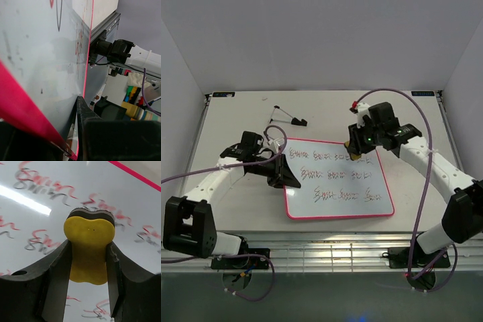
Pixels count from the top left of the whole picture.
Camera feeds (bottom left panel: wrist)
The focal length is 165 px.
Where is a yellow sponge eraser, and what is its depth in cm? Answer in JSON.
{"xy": [88, 235], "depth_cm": 12.8}
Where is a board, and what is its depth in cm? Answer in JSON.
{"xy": [151, 201], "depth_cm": 25.7}
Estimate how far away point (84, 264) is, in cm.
14.1
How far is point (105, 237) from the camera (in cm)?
12.8
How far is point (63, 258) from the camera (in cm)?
11.0
